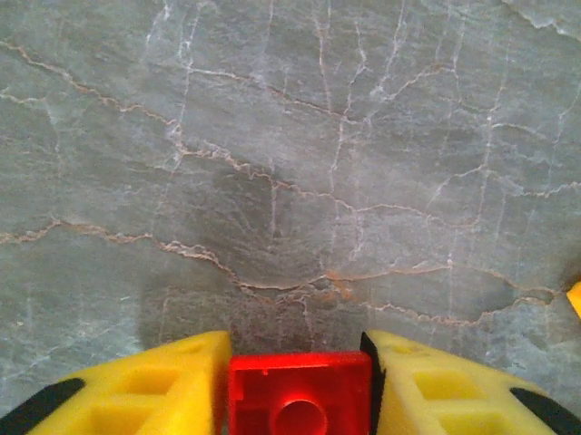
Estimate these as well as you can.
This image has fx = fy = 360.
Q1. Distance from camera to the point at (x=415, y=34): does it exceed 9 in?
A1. No

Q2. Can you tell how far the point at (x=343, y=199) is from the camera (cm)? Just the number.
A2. 10.1

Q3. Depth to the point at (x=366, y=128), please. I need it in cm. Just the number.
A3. 10.1

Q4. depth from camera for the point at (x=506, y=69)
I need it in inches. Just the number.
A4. 4.2

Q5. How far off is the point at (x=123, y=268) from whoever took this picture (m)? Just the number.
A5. 0.094

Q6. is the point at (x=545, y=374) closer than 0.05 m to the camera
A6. No

